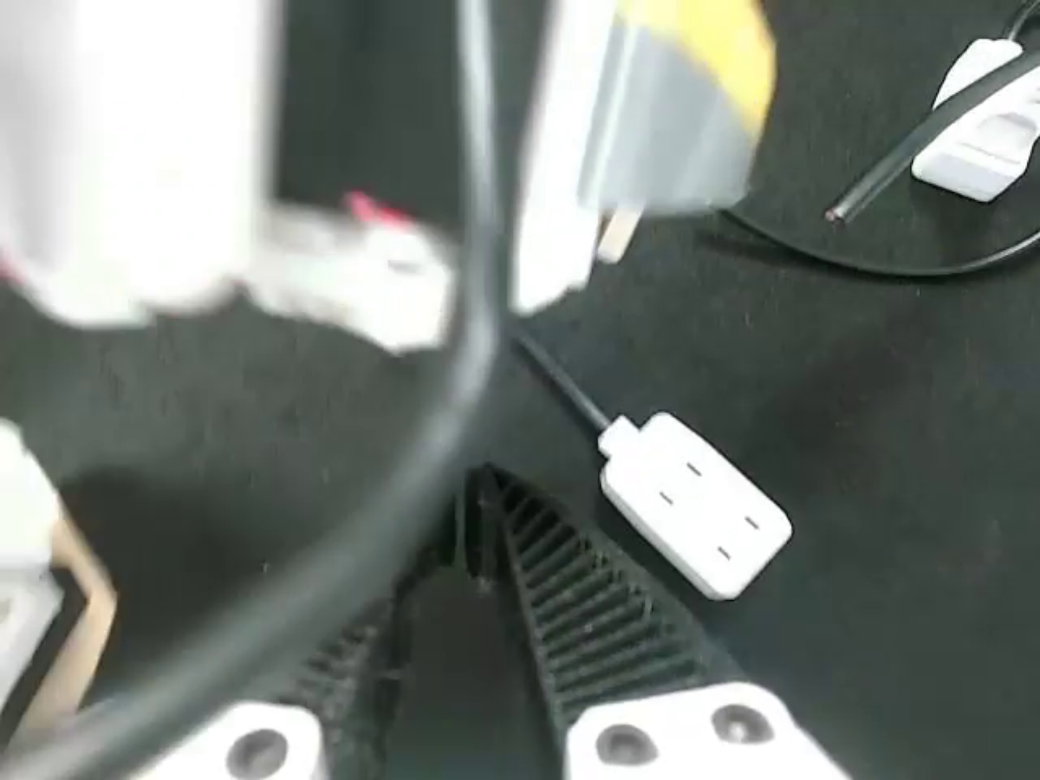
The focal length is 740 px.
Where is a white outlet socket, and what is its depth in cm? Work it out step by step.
Location: (697, 506)
Endpoints: (606, 428), (762, 570)
Size in the image = √((762 - 606)² + (570 - 428)²) = 211 px
Real size ≈ 5.8 cm
Depth = focal length · real size / size in the image = 740 · 5.8 / 211 = 20.3 cm
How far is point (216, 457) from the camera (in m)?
0.223
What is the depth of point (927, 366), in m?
0.243
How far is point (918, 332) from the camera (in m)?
0.245
